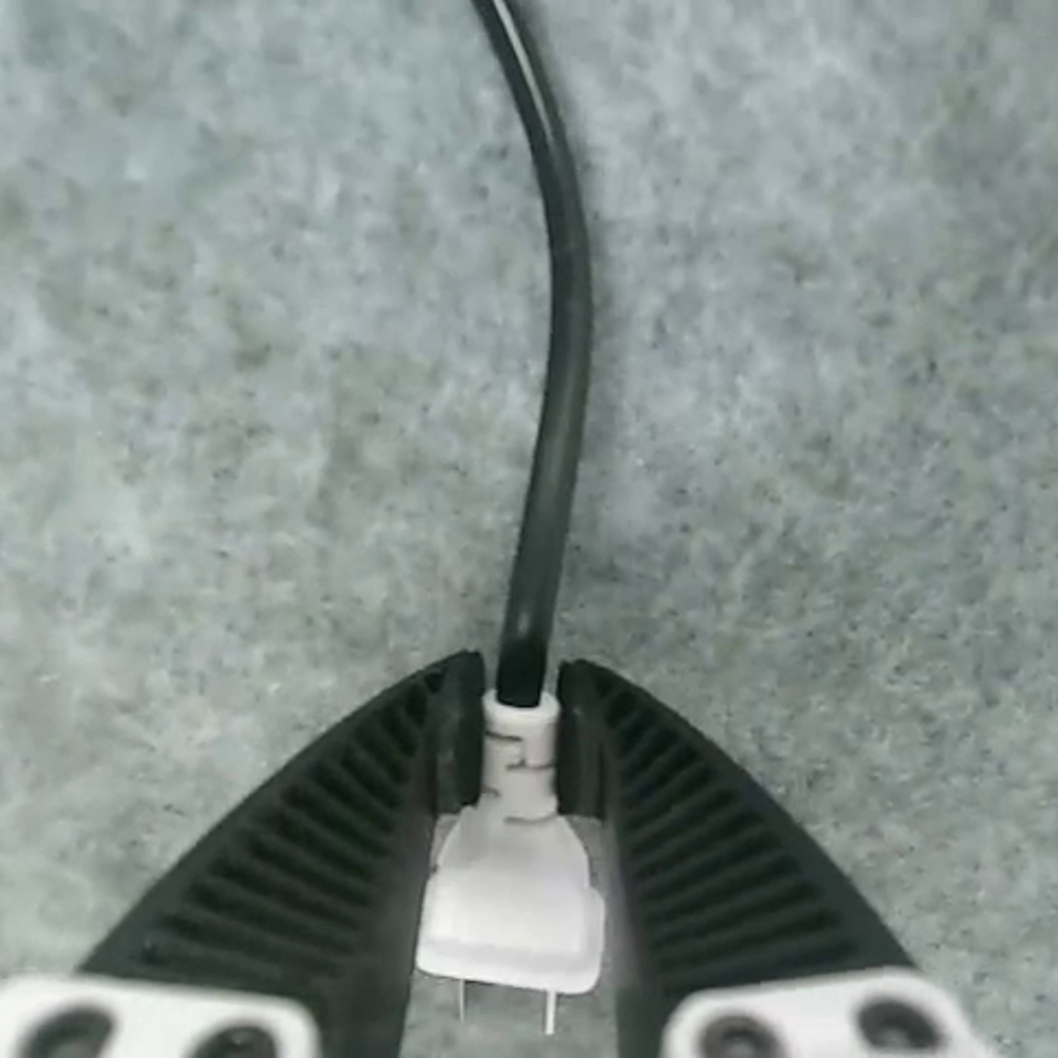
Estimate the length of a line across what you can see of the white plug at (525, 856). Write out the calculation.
Physical size ≈ 3.5 cm
Opposite edges: (505, 983), (552, 698)
Apparent size = √((552 - 505)² + (983 - 698)²) = 289 px
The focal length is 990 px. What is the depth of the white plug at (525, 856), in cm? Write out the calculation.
Depth = focal length · physical size / apparent size = 990 · 3.5 / 289 = 12.0 cm
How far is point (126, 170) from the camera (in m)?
0.107
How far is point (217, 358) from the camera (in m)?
0.113
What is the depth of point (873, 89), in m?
0.121
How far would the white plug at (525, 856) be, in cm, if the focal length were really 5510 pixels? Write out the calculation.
Depth = focal length · physical size / apparent size = 5510 · 3.5 / 289 = 66.7 cm
